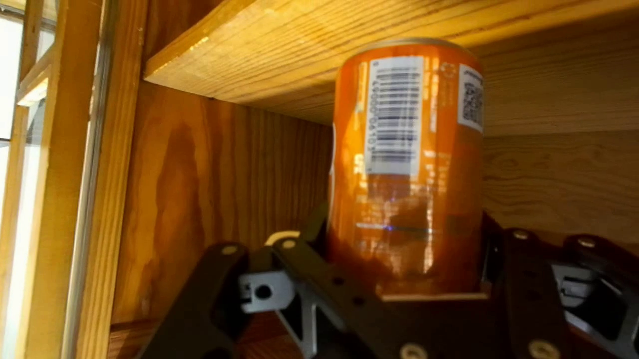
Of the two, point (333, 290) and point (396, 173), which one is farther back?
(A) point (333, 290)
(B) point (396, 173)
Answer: B
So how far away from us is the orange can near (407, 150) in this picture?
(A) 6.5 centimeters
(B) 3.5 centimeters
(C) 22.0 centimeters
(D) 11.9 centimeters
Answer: D
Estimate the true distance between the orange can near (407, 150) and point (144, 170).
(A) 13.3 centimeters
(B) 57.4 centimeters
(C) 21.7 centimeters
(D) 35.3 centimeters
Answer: D
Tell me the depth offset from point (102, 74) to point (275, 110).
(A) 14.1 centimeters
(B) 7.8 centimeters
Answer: A
